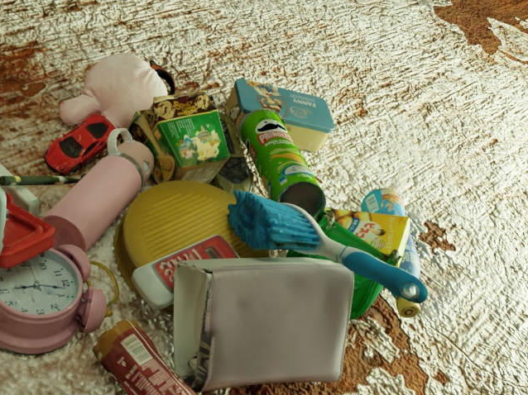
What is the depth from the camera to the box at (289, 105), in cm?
123.7
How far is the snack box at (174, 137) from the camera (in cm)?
105.1
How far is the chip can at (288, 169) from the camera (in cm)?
108.8
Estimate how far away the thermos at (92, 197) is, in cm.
95.0
